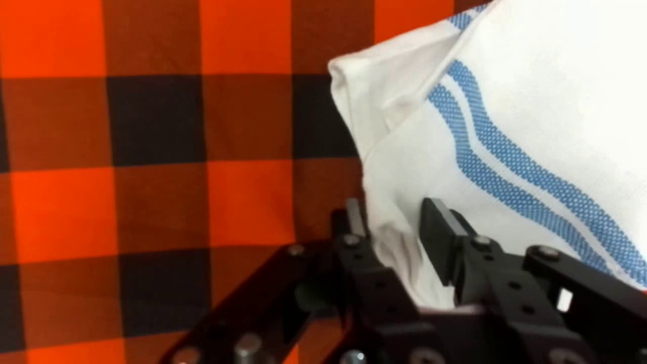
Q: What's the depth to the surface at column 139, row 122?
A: 6.5 inches.
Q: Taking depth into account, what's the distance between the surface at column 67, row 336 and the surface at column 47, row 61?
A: 4.8 inches.
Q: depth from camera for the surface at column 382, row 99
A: 6.4 inches.
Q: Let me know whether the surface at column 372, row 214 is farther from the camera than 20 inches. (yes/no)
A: No.
